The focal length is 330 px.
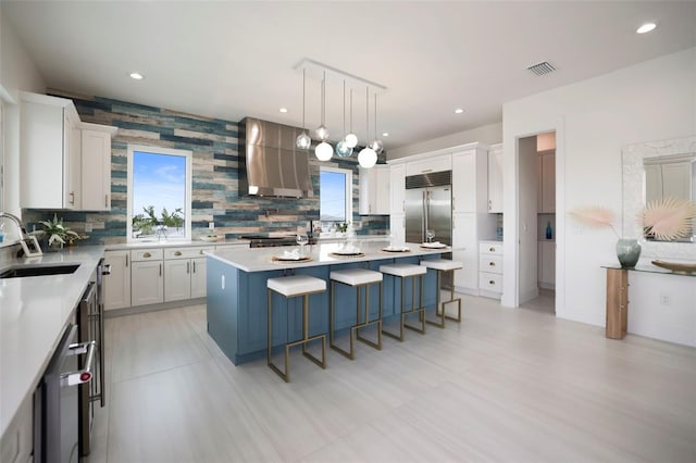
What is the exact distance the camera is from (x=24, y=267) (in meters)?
2.41

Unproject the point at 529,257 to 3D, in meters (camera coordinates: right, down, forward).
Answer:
(2.68, 0.38, 4.84)

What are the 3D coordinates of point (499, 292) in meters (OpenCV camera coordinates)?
(2.24, 0.91, 4.83)

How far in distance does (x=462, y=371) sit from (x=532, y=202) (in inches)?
131

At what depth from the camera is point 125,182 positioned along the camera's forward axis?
446 centimetres

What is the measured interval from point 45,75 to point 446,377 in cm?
514

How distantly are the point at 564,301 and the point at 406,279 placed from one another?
1.98 metres

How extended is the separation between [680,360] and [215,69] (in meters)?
5.19

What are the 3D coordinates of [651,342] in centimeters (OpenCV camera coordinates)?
(298, 109, 321)

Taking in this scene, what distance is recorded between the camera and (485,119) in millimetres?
5211

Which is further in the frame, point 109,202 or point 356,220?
point 356,220

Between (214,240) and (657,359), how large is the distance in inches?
203

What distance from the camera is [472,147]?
16.7ft

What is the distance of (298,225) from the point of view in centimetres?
607

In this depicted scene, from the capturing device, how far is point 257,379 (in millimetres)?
2467

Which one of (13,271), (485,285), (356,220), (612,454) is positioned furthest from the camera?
(356,220)

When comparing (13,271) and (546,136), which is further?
(546,136)

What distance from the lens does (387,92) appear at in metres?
4.16

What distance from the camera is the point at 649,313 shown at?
3.37 metres

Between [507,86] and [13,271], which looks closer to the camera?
[13,271]

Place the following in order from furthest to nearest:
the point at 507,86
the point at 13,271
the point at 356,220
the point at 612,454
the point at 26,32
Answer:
1. the point at 356,220
2. the point at 507,86
3. the point at 26,32
4. the point at 13,271
5. the point at 612,454

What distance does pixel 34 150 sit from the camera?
306 centimetres

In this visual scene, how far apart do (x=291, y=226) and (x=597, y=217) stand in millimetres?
4458
